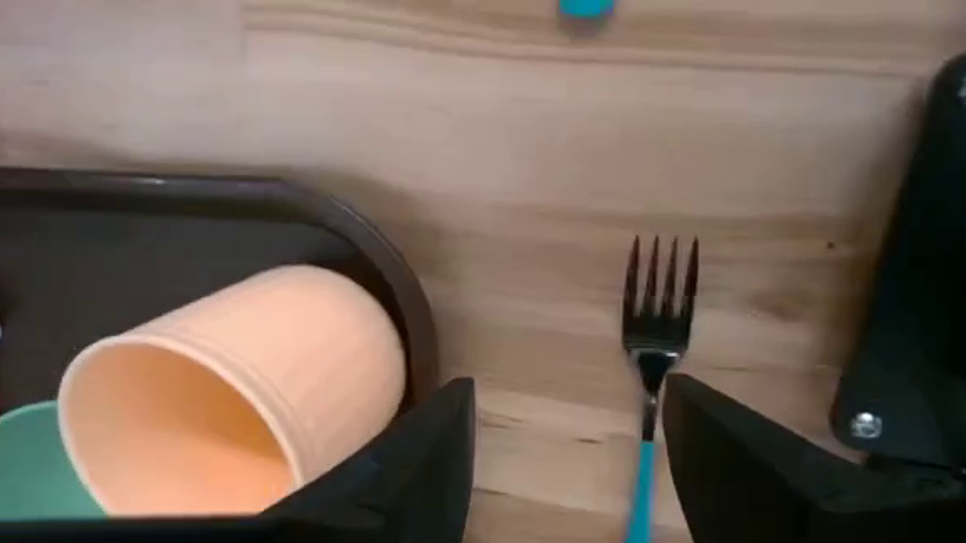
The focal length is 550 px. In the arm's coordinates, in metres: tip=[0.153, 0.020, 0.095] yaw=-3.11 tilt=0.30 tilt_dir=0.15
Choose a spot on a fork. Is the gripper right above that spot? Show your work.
Fork: at (656, 360)
Where the gripper would land: (630, 244)
Error right in the image ~ 0.015 m
Error up in the image ~ -0.043 m
Image right, in the arm's axes = (cos(yaw), sin(yaw)) = (cos(-3.11), sin(-3.11)) = (-1.000, -0.032)
Image up, in the arm's axes = (-sin(yaw), cos(yaw)) = (0.032, -1.000)
Move = error right * image right + error up * image up = 0.015 * (-1.000, -0.032) + (-0.043) * (0.032, -1.000) = (-0.016, 0.043) m
Goal = tip + move = (0.153, 0.020) + (-0.016, 0.043) = (0.137, 0.063) m
Distance to move = sqrt((-0.016)**2 + 0.043**2) = 0.046 m
Lined up (within 0.02 m)? 0.046 >= 0.02, so no
